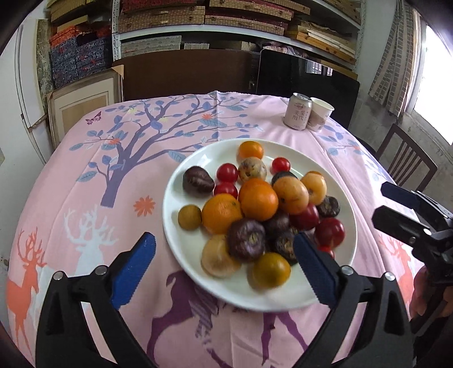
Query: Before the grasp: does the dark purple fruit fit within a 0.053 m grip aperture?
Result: yes
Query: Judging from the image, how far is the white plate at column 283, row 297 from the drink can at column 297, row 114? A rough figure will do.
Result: A string stretched from the white plate to the drink can would measure 0.41 m.
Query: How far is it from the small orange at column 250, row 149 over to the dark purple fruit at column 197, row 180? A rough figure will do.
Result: A straight line from the small orange to the dark purple fruit would be 0.11 m long.
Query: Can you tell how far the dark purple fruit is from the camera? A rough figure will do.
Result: Judging by eye, the dark purple fruit is 0.21 m from the camera.
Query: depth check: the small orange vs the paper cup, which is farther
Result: As for the small orange and the paper cup, the farther away is the paper cup.
